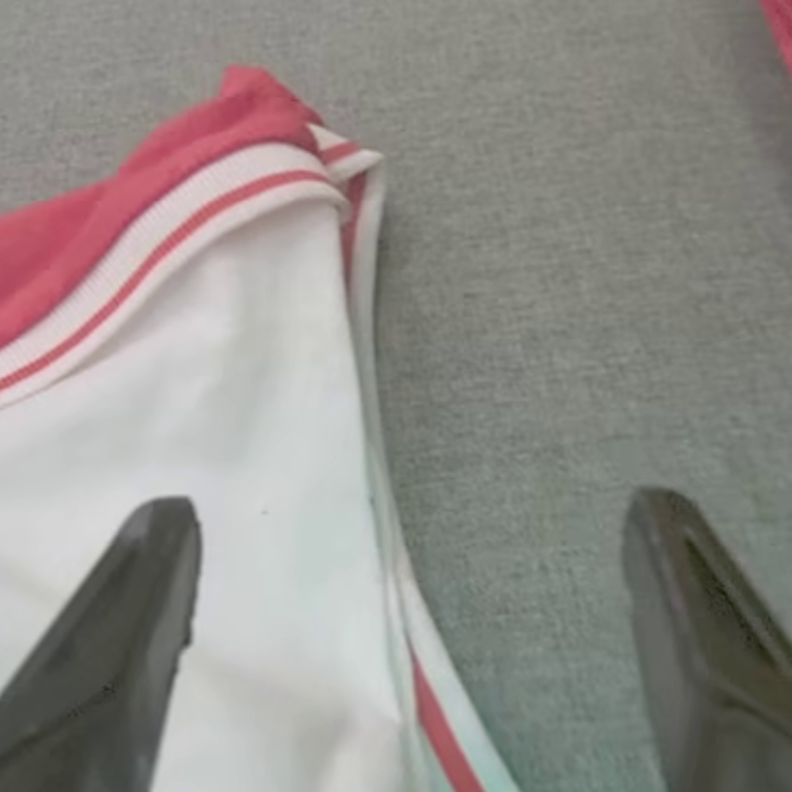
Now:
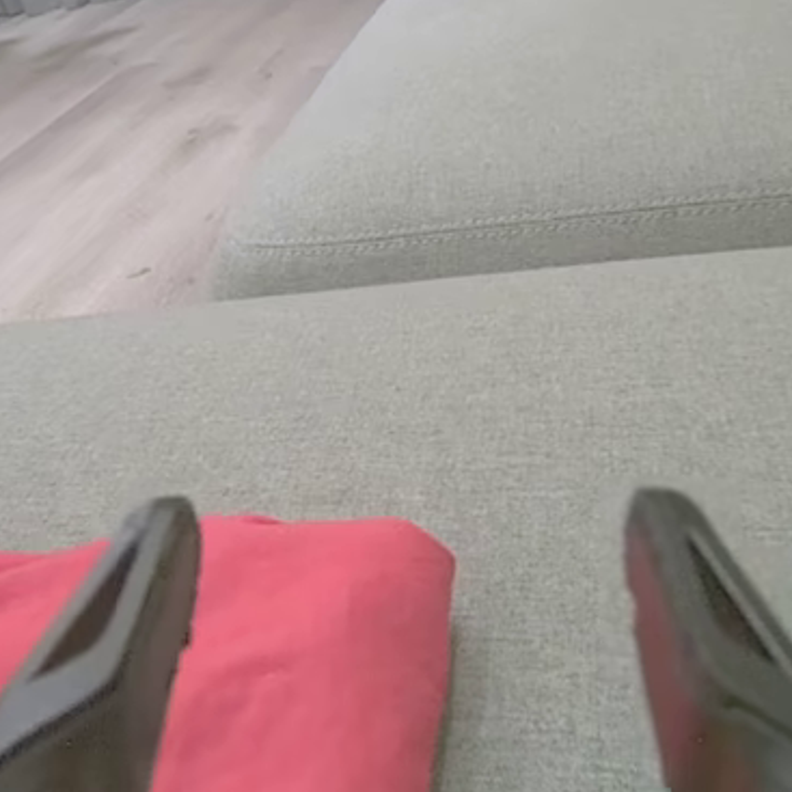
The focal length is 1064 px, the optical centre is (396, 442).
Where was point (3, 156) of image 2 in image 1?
out of view
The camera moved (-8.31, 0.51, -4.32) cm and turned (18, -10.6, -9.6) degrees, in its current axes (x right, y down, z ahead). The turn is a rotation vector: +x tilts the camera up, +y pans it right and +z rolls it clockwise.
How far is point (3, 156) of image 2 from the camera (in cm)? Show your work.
Match in image 1: out of view, so can't triangulate
Depth: about 218.9 cm
